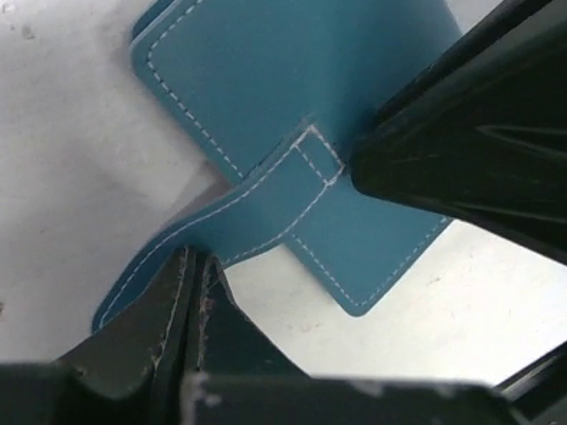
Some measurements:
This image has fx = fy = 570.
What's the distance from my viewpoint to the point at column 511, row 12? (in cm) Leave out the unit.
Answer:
11.7
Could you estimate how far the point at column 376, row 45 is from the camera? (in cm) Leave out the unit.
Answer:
14.4
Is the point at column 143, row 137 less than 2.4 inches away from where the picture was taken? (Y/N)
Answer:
N
